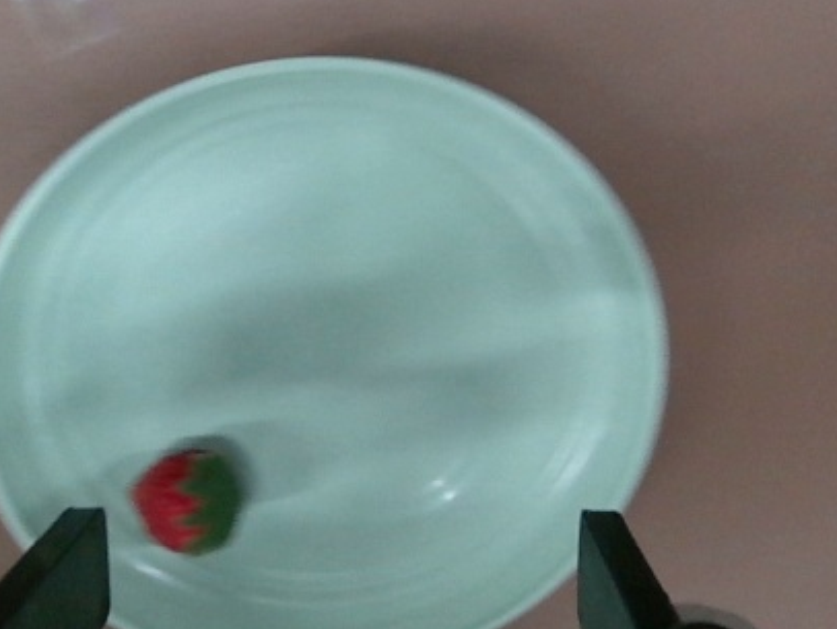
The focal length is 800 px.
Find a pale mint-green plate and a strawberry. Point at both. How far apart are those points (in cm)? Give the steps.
Pale mint-green plate: pixel (345, 269), depth: about 23.7 cm
Strawberry: pixel (186, 495), depth: about 22.8 cm
Offset in the image plane: about 7.8 cm
Depth offset = 23.7 - 22.8 = 0.9 cm
Straight-line distance = sqrt(offset in the image plane^2 + depth offset^2) = sqrt(7.8^2 + 0.9^2) = 7.9 cm
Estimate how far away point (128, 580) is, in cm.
24.7
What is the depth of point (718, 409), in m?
0.270
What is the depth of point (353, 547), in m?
0.263
